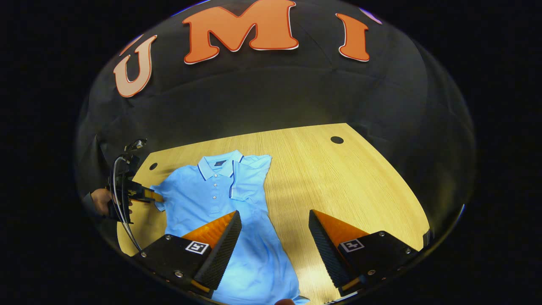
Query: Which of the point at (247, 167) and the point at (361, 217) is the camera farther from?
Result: The point at (247, 167).
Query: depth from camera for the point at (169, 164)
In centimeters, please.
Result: Approx. 46.1 cm.
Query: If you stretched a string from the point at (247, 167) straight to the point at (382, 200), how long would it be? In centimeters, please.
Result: Approx. 40.2 cm.
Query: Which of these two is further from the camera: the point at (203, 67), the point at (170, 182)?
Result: The point at (170, 182).
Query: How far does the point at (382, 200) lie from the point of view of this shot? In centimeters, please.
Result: Approx. 24.9 cm.
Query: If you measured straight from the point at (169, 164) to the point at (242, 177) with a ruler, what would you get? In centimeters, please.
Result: Approx. 36.8 cm.
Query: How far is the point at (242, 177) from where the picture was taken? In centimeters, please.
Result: Approx. 36.9 cm.
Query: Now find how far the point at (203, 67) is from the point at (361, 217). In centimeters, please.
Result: Approx. 62.7 cm.
